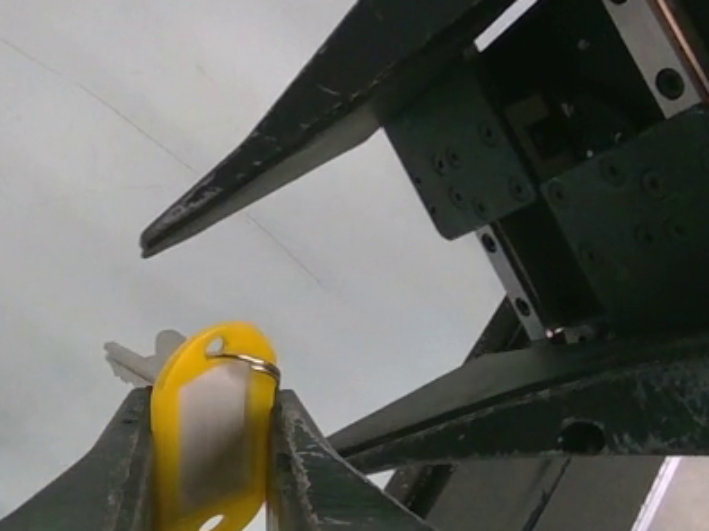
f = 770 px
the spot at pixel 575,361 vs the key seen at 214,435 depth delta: 56 millimeters
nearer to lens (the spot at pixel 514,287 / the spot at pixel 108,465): the spot at pixel 108,465
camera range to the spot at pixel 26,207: 394 millimeters
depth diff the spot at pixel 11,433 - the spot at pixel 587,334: 152 millimeters
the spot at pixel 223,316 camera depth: 426 millimeters
